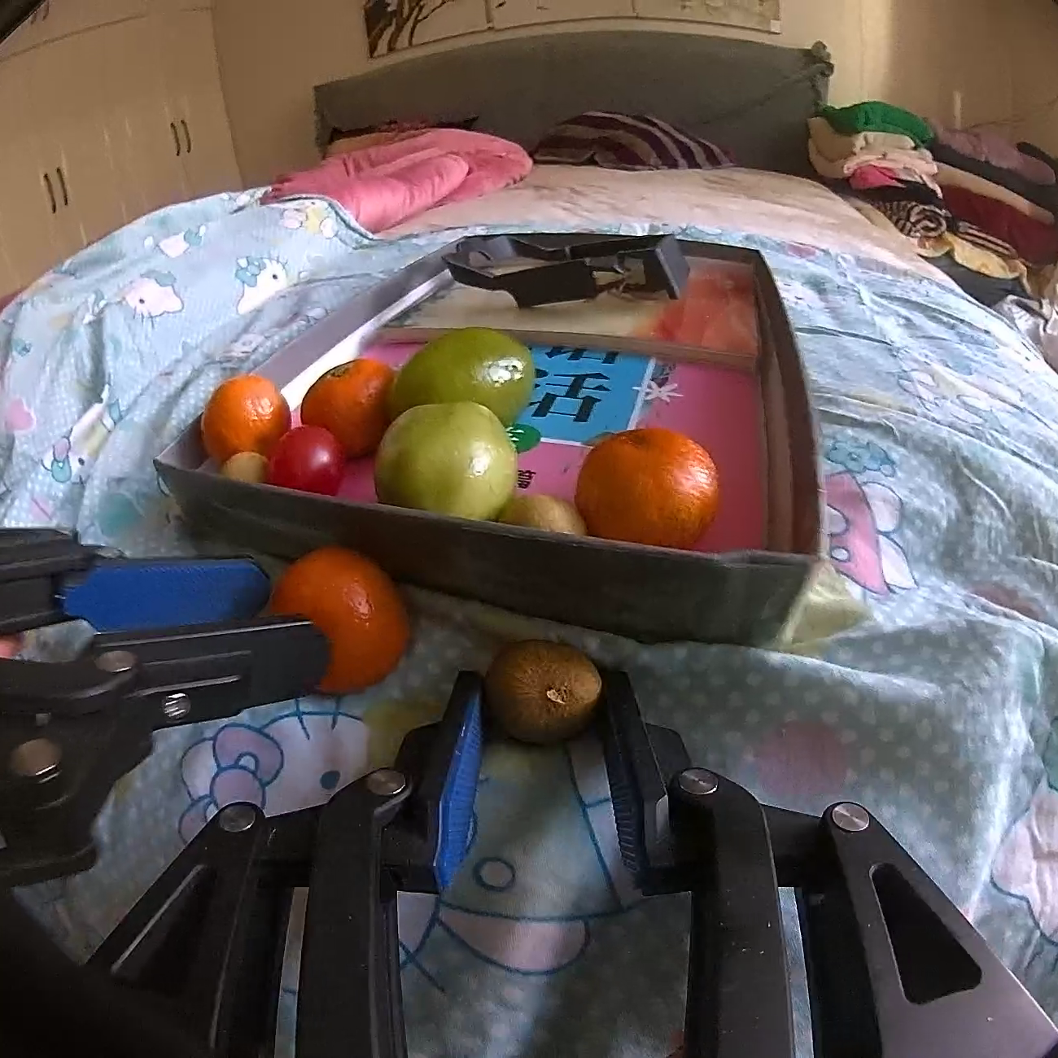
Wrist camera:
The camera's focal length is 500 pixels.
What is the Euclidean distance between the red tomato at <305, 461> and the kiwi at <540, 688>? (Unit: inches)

4.2

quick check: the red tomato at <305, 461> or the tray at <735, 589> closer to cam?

tray

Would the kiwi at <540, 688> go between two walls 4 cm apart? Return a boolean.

true

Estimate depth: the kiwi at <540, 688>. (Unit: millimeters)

110

